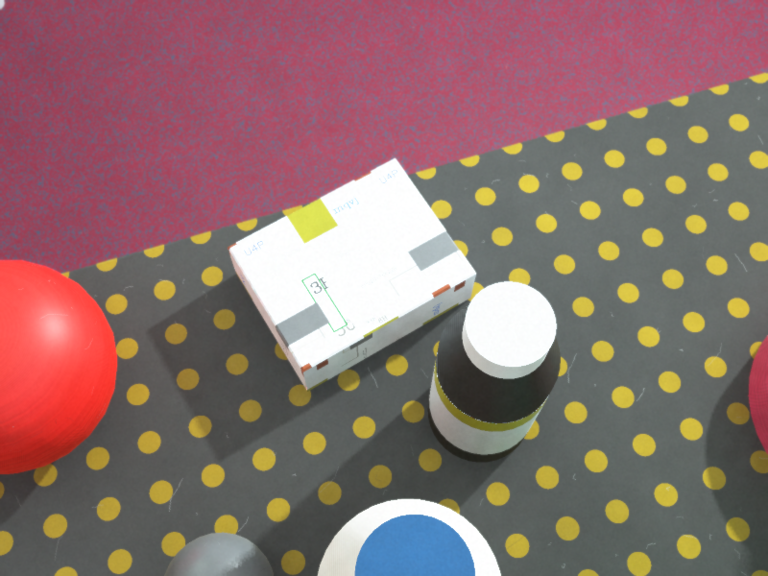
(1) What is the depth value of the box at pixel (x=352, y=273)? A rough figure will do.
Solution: 41 cm
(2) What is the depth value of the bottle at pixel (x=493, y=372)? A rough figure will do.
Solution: 32 cm
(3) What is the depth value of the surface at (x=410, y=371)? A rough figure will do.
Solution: 42 cm
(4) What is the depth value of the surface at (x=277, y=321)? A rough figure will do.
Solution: 40 cm
